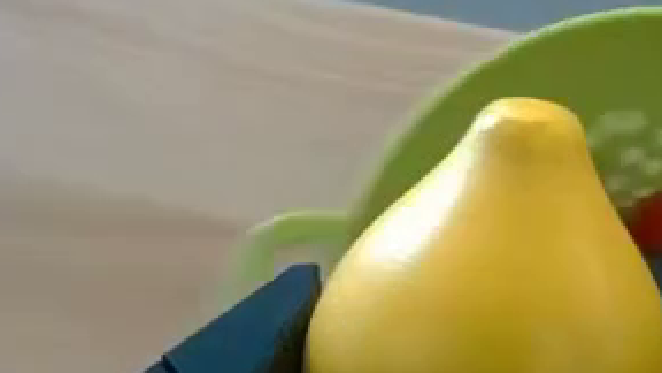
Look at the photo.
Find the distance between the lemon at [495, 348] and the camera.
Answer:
2.9 in
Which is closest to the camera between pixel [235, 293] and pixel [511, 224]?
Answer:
pixel [511, 224]
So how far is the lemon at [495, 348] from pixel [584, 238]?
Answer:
0.6 in
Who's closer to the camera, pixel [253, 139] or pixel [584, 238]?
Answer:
pixel [584, 238]
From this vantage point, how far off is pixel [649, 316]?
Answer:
3.1 in
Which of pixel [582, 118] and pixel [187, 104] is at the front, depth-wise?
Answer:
pixel [582, 118]
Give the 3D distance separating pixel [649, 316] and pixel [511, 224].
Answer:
0.7 in
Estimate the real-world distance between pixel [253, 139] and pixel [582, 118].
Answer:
4.3 in
